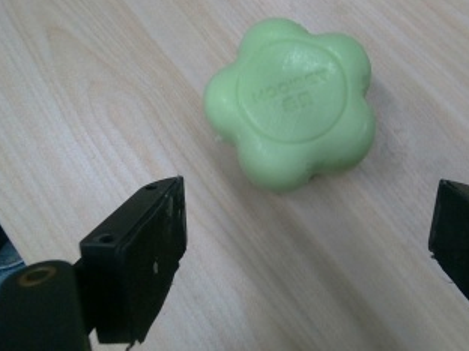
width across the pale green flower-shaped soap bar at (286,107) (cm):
5.8
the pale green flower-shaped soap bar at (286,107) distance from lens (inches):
4.4
